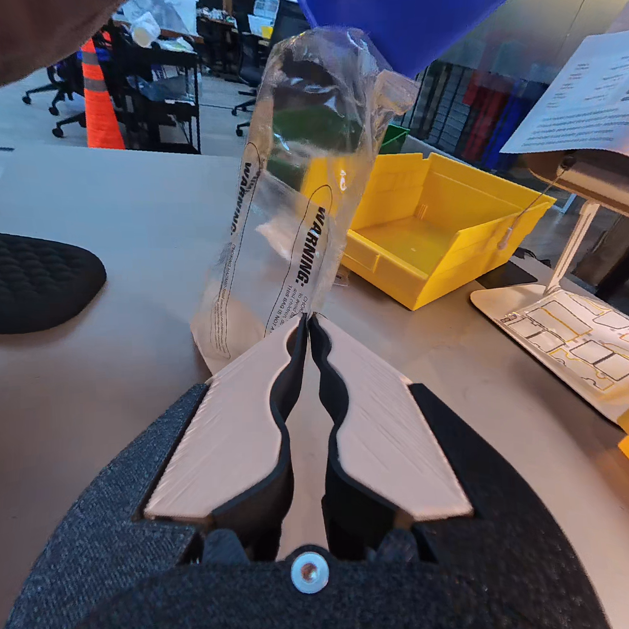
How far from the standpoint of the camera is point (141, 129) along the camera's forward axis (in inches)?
101.92

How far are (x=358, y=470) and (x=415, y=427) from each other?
0.02 m

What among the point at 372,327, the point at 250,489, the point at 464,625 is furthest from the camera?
the point at 372,327

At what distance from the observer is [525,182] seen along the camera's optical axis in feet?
14.62

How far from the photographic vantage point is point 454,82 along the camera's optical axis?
491.0 cm

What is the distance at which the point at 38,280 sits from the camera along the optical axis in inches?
11.89

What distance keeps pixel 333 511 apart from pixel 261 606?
0.111 feet

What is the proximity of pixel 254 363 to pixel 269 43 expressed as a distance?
4438 mm

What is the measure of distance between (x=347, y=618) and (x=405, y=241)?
1.794 ft

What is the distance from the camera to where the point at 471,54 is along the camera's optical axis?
4.56m

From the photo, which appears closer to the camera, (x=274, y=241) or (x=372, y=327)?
(x=274, y=241)

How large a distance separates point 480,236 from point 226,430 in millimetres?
368

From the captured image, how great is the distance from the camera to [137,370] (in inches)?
10.39

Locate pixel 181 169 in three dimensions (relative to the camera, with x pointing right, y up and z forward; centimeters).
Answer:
(-23.6, 25.3, 64.2)

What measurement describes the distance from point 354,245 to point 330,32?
282 mm

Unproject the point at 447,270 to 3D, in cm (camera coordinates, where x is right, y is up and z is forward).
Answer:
(14.4, 4.4, 38.0)

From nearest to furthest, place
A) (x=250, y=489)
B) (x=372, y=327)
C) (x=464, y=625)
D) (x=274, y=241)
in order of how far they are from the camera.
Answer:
(x=464, y=625) → (x=250, y=489) → (x=274, y=241) → (x=372, y=327)

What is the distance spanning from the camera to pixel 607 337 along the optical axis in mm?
386

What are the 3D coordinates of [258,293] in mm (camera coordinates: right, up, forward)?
(-27, 9, 166)

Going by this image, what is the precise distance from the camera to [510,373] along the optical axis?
0.34 m

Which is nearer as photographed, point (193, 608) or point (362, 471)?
point (193, 608)

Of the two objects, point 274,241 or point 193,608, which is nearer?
point 193,608

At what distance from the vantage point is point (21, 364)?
252 millimetres
